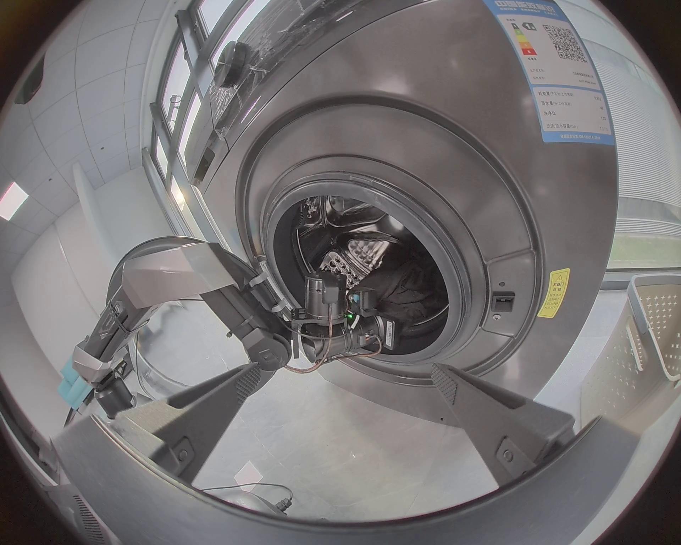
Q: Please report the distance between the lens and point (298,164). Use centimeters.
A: I'd say 17.9 cm.
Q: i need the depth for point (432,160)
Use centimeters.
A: Its depth is about 11.4 cm.
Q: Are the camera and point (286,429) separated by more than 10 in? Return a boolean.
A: True
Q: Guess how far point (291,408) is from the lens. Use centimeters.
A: Around 58.2 cm.
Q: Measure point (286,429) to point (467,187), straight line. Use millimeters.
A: 788 mm or so.
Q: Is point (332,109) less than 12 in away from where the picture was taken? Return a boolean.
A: True
